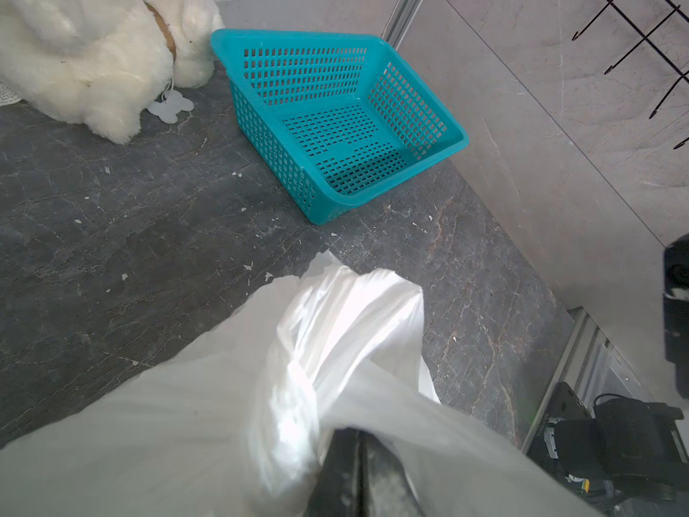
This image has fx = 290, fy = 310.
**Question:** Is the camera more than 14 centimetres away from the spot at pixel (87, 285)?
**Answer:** yes

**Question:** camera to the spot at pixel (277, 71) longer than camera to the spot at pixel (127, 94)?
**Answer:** yes

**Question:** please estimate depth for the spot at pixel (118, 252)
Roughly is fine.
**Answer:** 30 centimetres

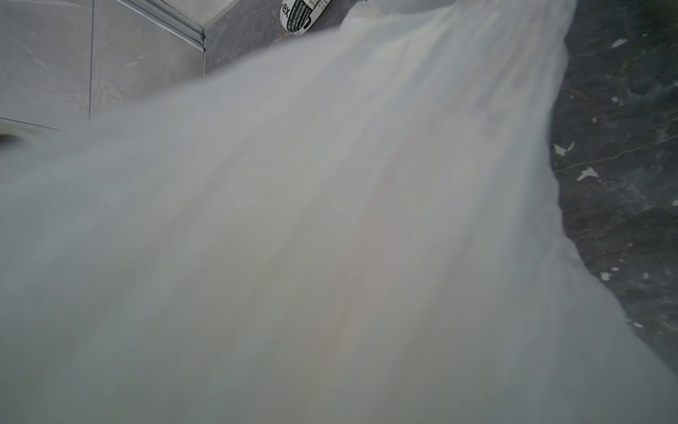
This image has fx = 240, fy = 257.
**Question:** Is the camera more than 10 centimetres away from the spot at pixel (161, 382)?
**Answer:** yes

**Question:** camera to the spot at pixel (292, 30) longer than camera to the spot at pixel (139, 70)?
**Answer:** no

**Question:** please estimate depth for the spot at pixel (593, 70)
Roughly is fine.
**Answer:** 18 centimetres

